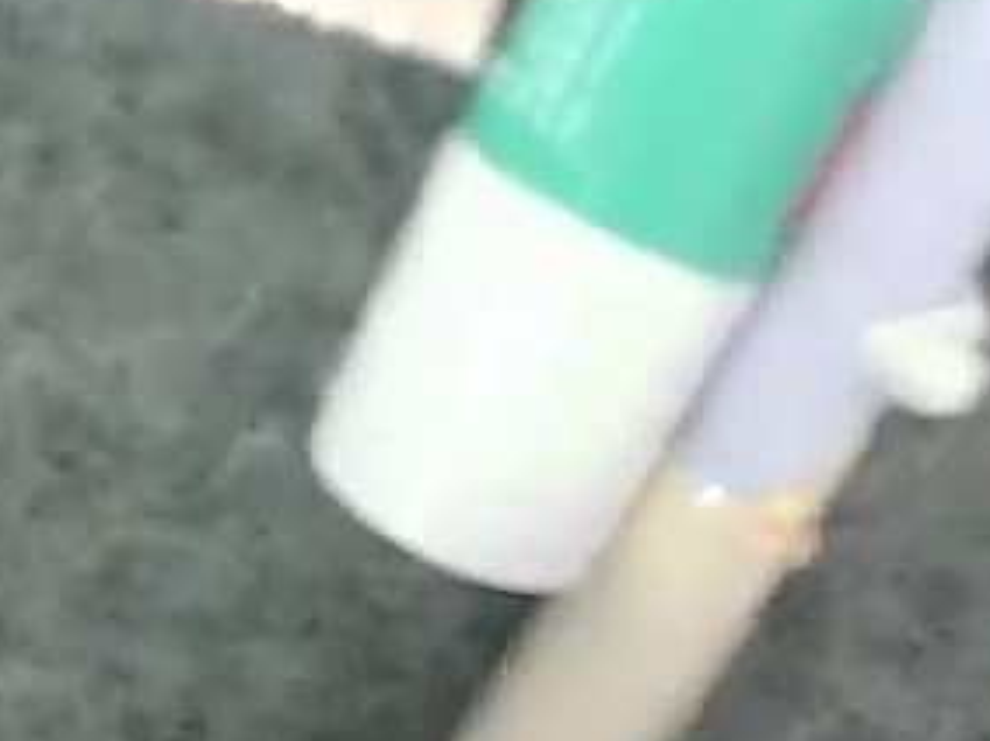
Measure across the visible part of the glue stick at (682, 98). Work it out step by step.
Real span ≈ 1.9 cm
Opposite edges: (518, 1), (807, 172)
Span in the image = √((807 − 518)² + (172 − 1)²) = 336 px
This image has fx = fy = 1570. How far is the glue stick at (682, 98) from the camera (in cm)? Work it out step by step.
Depth = focal length × real span / span in the image = 1570 × 1.9 / 336 = 8.9 cm
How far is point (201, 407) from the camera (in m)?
0.112
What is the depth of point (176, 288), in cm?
10.8
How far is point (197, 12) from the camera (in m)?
0.101
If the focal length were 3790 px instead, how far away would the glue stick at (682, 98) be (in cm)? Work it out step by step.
Depth = focal length × real span / span in the image = 3790 × 1.9 / 336 = 21.4 cm
